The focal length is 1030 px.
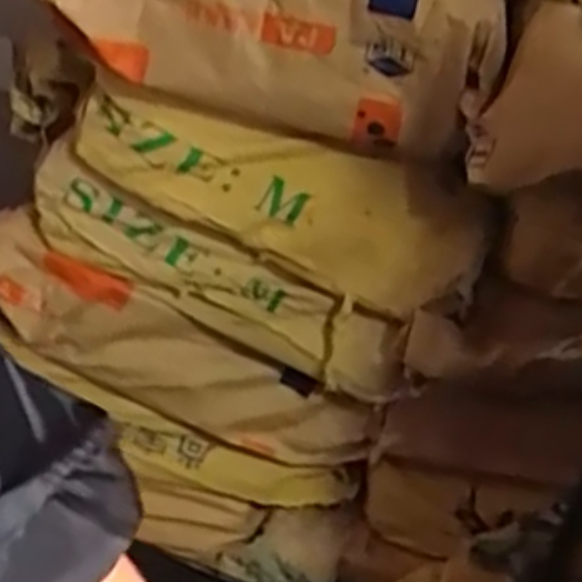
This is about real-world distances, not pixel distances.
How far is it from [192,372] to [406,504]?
0.318 meters

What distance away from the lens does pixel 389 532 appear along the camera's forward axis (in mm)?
1316

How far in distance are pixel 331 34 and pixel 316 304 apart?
1.024 feet

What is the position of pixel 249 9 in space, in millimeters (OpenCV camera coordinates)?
(-39, -261, 949)

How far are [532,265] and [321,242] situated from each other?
22.4cm

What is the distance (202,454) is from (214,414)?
0.066m

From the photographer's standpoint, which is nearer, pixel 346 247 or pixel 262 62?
pixel 262 62

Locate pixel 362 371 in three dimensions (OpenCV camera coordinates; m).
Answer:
(0.081, 0.091, 1.160)

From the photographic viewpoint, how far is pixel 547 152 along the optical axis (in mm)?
970

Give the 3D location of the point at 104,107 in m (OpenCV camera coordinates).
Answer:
(-0.199, -0.196, 1.108)

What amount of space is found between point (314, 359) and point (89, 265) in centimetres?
28.4

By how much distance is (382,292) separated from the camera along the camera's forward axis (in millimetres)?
1084

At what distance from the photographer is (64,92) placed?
1.276 metres

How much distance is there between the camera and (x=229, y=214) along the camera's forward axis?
1.097 metres

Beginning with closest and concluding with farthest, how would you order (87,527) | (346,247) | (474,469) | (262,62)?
1. (87,527)
2. (262,62)
3. (346,247)
4. (474,469)

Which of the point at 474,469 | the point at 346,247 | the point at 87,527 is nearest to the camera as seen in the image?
the point at 87,527

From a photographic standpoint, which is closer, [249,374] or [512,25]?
[512,25]

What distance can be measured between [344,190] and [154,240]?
24.6 cm

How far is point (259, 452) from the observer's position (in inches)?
52.07

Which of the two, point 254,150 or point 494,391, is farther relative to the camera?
point 494,391

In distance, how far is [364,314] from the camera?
1.112 metres

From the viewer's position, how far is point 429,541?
129.3cm

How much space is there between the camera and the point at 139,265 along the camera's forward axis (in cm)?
118.7
